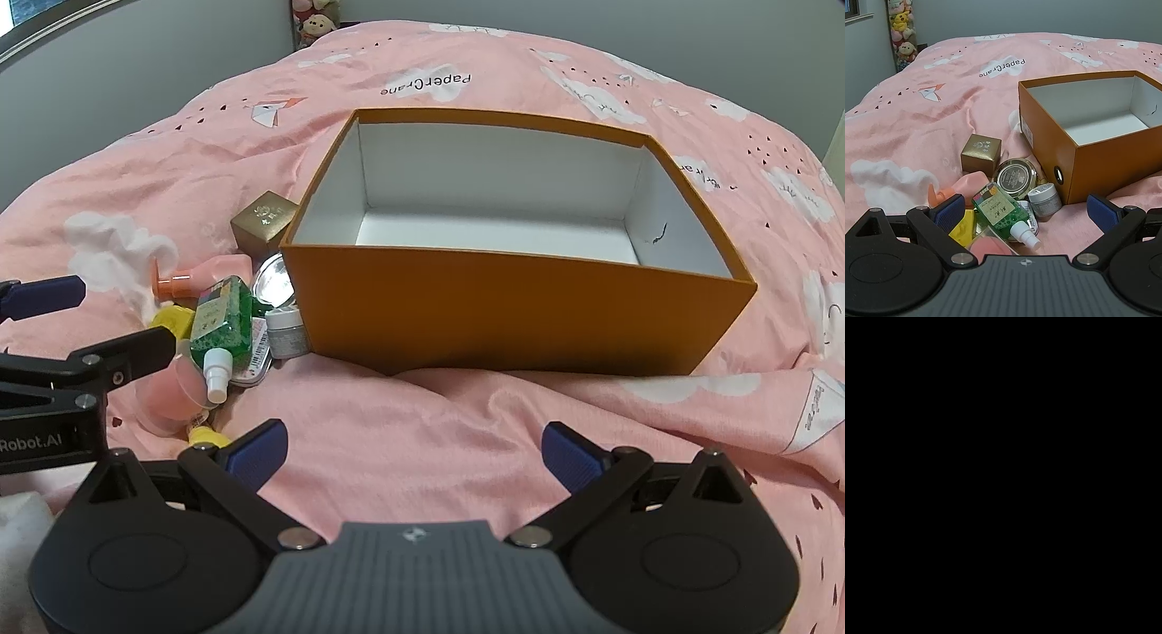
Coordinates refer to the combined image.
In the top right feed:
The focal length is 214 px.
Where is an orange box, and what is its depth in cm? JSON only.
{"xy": [1125, 155], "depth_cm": 26.2}
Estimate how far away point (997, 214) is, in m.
0.26
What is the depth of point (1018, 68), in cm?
71.0
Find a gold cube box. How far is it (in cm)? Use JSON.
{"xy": [981, 153], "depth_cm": 35.3}
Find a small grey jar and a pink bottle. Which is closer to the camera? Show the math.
Small grey jar: pixel (1045, 200), depth ~ 27.4 cm
Pink bottle: pixel (964, 183), depth ~ 31.0 cm
Comparison: 27.4 < 31.0
Closer to the camera: small grey jar
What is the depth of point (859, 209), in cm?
18.2
